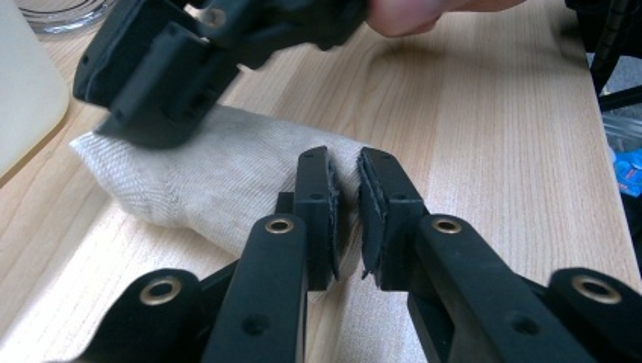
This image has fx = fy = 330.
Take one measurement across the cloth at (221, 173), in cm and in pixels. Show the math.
Real size ≈ 4.5 cm
Opposite edges: (206, 237), (237, 111)
Size in pixels = √((237 − 206)² + (237 − 111)²) = 130 px
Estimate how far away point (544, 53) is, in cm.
19.2
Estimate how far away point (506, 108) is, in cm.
16.6
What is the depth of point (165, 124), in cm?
9.2
